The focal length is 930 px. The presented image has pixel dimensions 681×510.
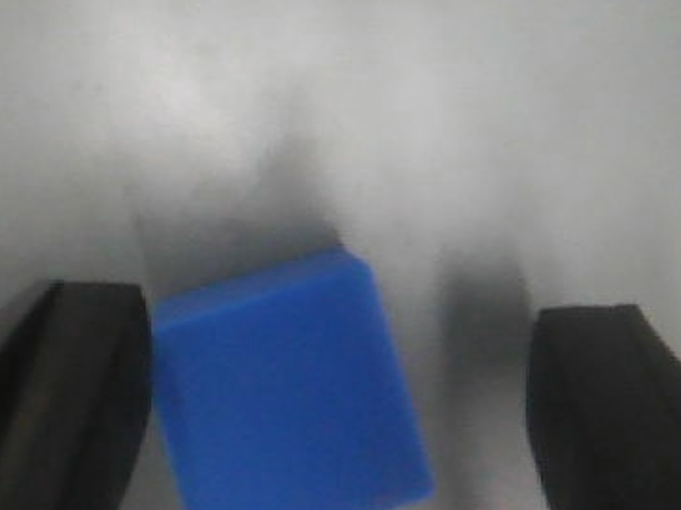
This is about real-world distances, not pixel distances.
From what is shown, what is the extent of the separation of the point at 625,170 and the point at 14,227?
11.9 cm

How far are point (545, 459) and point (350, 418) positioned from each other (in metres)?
0.036

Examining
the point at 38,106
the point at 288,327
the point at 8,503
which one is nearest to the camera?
the point at 8,503

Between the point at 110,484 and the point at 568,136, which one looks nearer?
the point at 110,484

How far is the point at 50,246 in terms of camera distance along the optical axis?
0.173 m

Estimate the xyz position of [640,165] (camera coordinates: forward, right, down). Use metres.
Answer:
(0.189, 0.061, -0.018)

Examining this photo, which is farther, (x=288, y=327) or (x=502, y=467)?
(x=502, y=467)

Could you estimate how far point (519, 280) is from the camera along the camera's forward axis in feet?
0.614

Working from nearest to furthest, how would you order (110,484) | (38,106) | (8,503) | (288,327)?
1. (8,503)
2. (110,484)
3. (288,327)
4. (38,106)

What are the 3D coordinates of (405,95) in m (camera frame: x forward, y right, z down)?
(0.181, 0.013, -0.031)

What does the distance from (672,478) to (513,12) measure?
11.9cm

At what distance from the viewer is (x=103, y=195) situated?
17.3 cm

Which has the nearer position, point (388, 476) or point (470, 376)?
point (388, 476)

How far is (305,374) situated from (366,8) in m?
0.075

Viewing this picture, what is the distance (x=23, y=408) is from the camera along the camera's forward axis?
95mm

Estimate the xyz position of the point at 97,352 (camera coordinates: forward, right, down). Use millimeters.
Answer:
(104, -27, 11)

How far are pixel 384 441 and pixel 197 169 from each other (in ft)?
0.208

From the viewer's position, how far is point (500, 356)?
0.187 m

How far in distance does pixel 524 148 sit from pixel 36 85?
0.095m

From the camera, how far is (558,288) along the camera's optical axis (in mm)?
189

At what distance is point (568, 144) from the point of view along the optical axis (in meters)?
0.187

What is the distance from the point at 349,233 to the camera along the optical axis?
0.595 ft

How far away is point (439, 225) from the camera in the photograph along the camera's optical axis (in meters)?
0.184
